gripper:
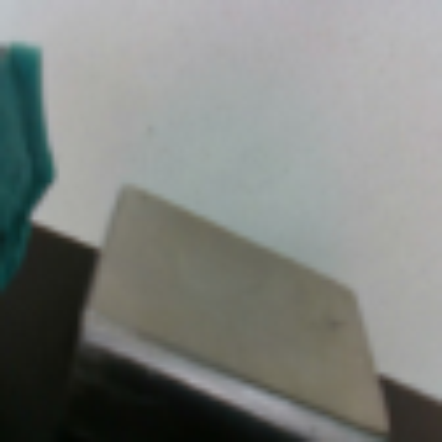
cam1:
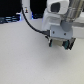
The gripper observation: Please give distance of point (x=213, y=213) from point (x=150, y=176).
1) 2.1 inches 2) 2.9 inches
2)
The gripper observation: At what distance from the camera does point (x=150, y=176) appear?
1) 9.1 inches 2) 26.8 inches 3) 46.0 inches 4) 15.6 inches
4)
